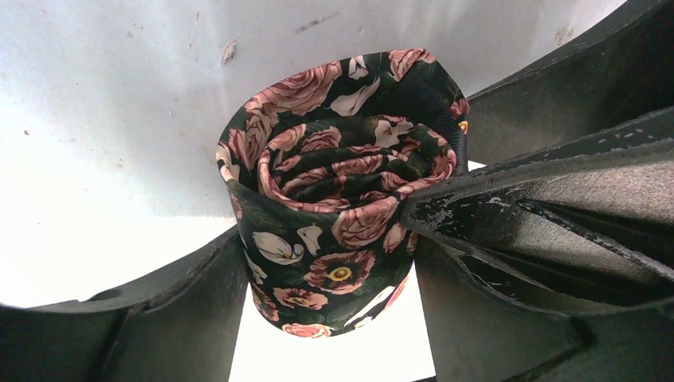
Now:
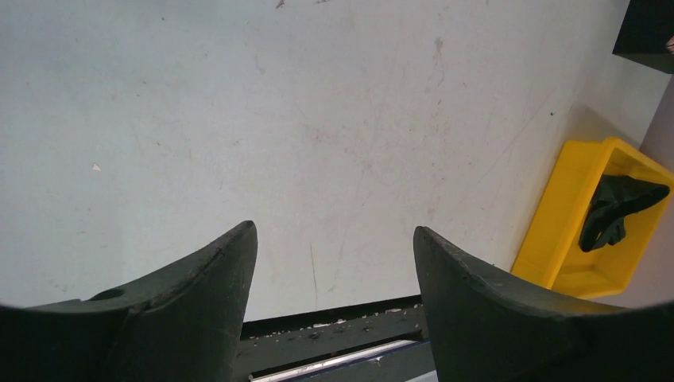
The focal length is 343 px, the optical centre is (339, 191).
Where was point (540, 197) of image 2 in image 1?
out of view
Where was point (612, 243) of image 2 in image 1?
out of view
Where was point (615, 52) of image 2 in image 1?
out of view
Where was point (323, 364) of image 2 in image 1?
out of view
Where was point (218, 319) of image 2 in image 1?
on the gripper
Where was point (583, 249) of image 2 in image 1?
out of view
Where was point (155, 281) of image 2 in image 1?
on the gripper
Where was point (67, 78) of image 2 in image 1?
out of view
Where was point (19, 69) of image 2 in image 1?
out of view
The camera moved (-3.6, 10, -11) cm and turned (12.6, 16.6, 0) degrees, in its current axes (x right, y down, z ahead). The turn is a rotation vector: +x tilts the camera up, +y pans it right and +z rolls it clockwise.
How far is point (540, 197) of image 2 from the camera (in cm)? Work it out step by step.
Match in image 1: out of view, so can't triangulate
Depth ≈ 50.4 cm
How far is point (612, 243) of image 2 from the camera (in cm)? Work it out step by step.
Match in image 1: out of view, so can't triangulate
Depth ≈ 66.0 cm
